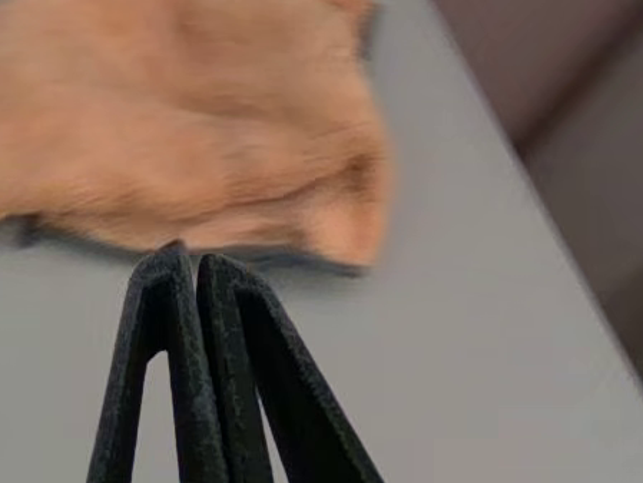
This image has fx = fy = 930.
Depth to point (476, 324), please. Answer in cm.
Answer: around 38 cm
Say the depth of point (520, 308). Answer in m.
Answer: around 0.39 m
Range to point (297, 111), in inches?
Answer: around 14 in
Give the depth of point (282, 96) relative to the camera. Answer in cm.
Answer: around 35 cm
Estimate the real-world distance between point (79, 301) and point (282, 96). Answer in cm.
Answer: around 11 cm
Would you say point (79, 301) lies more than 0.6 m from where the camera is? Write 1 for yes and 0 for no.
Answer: 0
